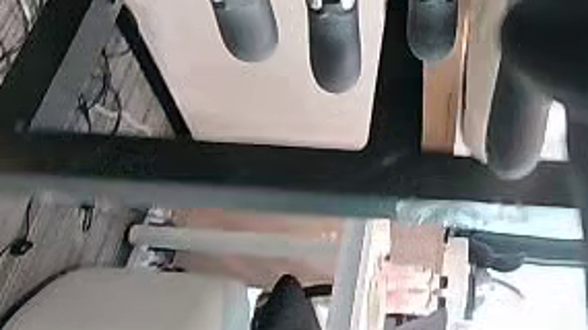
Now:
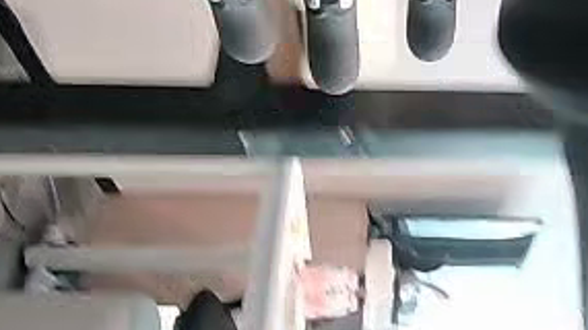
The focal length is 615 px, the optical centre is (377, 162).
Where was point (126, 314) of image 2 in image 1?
[220, 297]
